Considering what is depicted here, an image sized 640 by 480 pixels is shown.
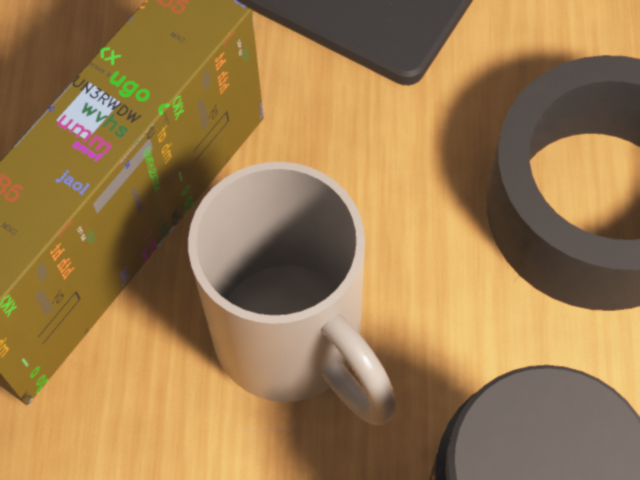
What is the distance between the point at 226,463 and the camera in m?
0.526

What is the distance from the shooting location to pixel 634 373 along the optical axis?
0.540 metres

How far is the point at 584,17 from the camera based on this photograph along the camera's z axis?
2.014ft

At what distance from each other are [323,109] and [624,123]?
141 mm

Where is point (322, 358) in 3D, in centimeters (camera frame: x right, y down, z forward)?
(0.1, 4.7, 49.6)

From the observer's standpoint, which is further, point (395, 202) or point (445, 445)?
point (395, 202)

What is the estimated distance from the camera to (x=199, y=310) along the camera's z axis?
55.4 cm

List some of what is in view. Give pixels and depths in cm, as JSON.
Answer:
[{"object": "mug", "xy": [286, 268], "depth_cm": 55.8}]

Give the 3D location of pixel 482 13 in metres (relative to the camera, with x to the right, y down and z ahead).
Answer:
(0.080, -0.112, 0.616)

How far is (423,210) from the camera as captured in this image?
1.879 ft

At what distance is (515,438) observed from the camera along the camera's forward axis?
408 mm

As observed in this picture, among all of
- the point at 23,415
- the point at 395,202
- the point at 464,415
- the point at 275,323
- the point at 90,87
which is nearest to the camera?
the point at 464,415

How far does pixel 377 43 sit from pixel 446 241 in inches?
4.07

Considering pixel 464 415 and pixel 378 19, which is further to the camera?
pixel 378 19

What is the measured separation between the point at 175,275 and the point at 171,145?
0.072 m

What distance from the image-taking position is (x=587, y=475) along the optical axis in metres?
0.403

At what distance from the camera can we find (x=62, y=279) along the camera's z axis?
1.626 ft

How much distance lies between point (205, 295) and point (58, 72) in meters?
0.199
